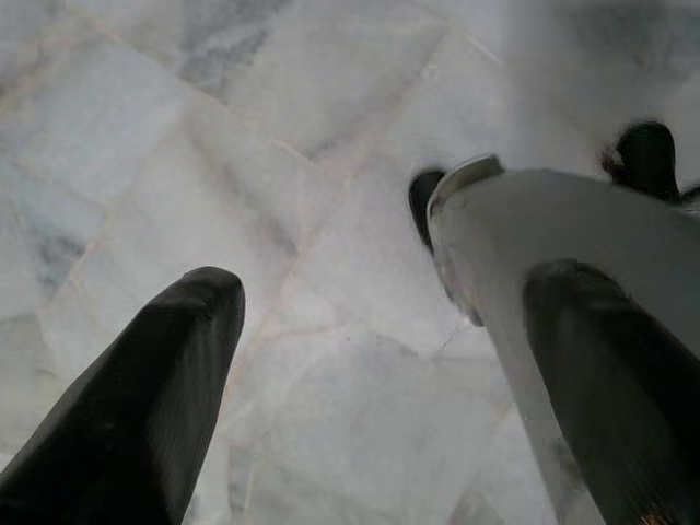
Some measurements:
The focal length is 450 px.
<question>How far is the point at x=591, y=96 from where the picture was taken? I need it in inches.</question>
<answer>approximately 22.3 in</answer>
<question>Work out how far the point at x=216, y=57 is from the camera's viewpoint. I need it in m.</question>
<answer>approximately 0.598 m</answer>
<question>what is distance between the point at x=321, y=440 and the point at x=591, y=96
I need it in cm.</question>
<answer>approximately 62.1 cm</answer>
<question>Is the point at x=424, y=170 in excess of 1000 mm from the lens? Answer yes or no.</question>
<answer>no</answer>
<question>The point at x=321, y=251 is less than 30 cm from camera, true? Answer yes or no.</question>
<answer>no</answer>
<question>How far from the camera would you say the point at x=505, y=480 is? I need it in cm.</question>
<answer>approximately 67.6 cm</answer>
